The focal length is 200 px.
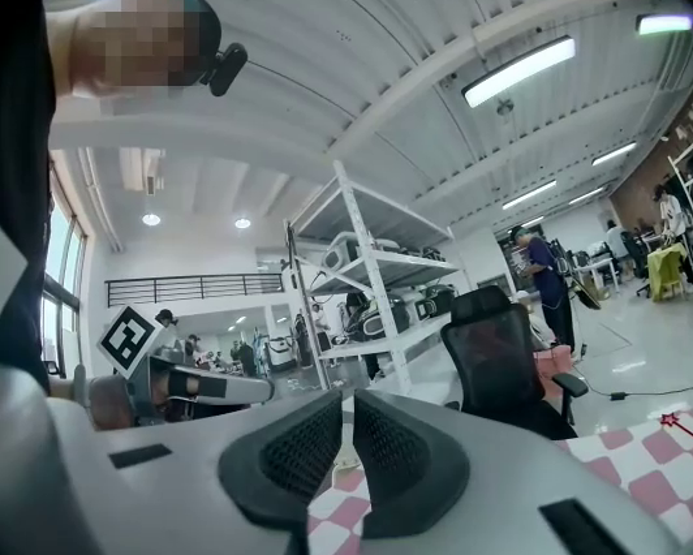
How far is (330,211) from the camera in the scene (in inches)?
48.91

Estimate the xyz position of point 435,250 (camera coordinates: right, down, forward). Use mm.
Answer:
(918, -285, 1925)

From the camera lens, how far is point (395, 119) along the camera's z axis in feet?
5.70

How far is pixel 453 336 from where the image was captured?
3.442 feet

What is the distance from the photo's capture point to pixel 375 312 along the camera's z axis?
44.14 inches

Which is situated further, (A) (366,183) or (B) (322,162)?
(A) (366,183)

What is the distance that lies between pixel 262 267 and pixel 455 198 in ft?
20.12

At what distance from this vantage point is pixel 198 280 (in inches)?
210.11

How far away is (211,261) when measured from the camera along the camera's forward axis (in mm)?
5449

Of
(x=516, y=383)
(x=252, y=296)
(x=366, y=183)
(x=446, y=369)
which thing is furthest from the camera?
(x=252, y=296)

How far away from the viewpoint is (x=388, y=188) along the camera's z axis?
2.95m

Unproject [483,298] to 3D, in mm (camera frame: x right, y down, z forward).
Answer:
(809, 116, 1013)

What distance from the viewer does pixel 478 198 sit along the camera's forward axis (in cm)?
374.0

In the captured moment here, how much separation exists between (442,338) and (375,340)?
42.2cm

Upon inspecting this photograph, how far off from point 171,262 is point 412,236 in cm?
625.7

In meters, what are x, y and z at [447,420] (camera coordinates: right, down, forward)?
(0.042, 0.059, 0.065)

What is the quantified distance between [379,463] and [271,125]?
2163mm

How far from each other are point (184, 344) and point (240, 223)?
656.8 centimetres

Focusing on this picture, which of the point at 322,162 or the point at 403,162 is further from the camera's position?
the point at 403,162

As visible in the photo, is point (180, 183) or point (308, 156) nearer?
point (308, 156)

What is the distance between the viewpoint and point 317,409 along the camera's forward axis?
8.1cm

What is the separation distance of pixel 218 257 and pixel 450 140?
651.1cm

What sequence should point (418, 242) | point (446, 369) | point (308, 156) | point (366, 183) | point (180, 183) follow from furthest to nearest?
1. point (180, 183)
2. point (366, 183)
3. point (418, 242)
4. point (308, 156)
5. point (446, 369)
